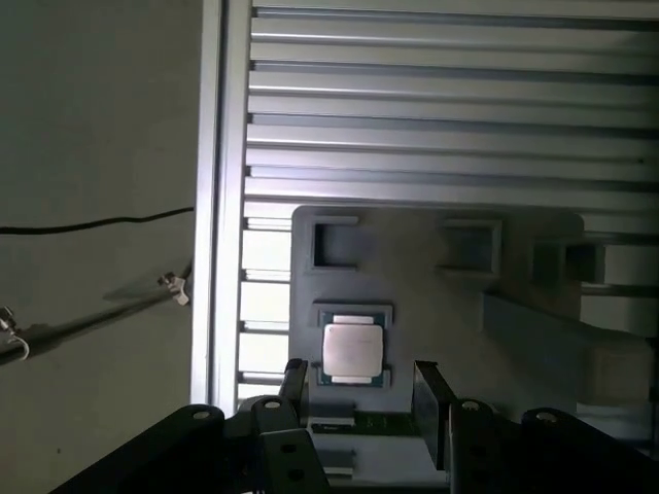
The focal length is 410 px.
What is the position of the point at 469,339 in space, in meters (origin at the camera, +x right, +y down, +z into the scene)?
(0.104, 0.066, 0.305)

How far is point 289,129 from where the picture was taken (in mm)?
307

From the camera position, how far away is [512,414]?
12.09 inches

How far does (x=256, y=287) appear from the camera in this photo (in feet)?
1.02

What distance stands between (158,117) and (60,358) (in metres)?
0.74

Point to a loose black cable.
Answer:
(104, 222)

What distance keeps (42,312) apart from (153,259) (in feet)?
1.18

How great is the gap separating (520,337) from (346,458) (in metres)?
0.16

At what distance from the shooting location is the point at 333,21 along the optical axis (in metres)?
0.30

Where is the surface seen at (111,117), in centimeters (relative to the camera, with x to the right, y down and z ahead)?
(-61.1, -37.5, 112.7)

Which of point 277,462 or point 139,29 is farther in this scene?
point 139,29

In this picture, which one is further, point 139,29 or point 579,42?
point 139,29

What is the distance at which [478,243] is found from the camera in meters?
0.29

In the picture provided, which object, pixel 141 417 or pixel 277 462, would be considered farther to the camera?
pixel 141 417

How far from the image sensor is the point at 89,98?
1.13 metres

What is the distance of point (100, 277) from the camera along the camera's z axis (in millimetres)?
1138

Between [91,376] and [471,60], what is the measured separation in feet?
4.13

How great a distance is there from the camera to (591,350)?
0.544ft
